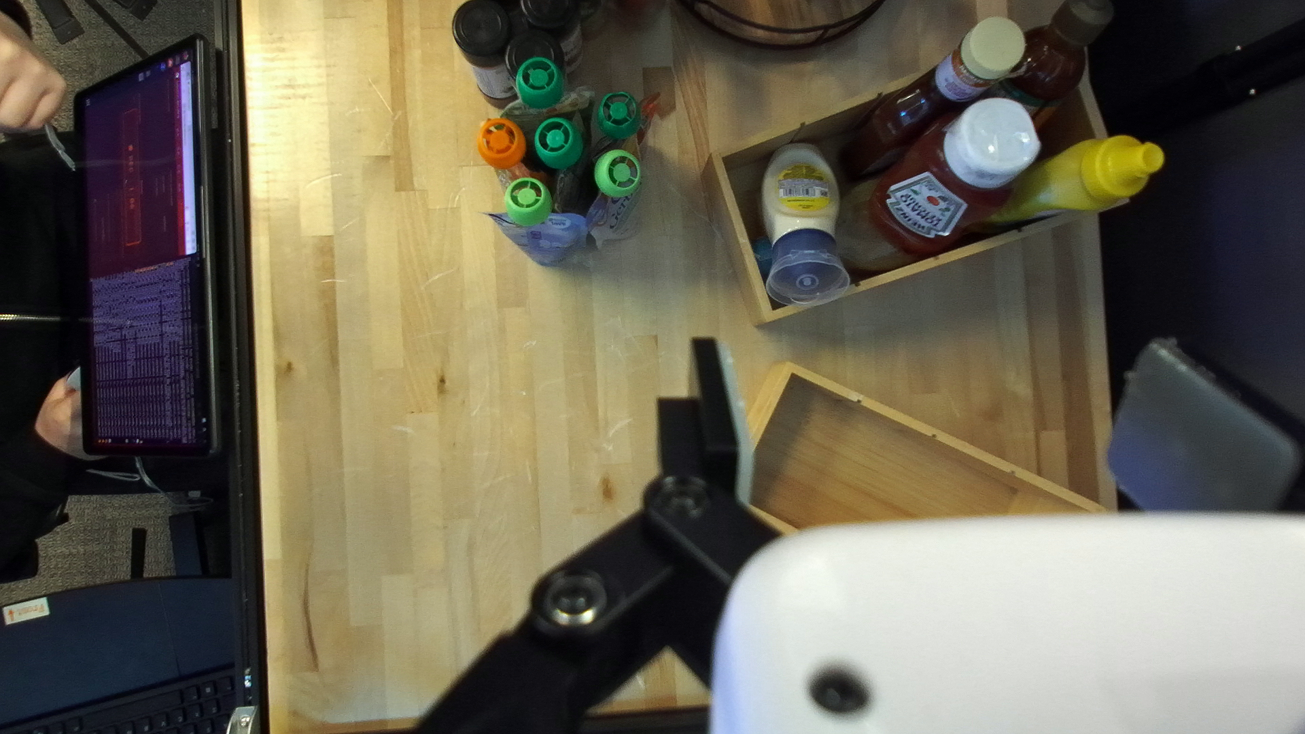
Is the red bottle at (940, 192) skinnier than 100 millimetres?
yes
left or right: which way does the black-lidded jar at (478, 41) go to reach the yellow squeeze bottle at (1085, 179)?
right
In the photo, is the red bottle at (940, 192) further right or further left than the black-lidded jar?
right
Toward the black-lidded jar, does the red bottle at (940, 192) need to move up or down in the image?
up
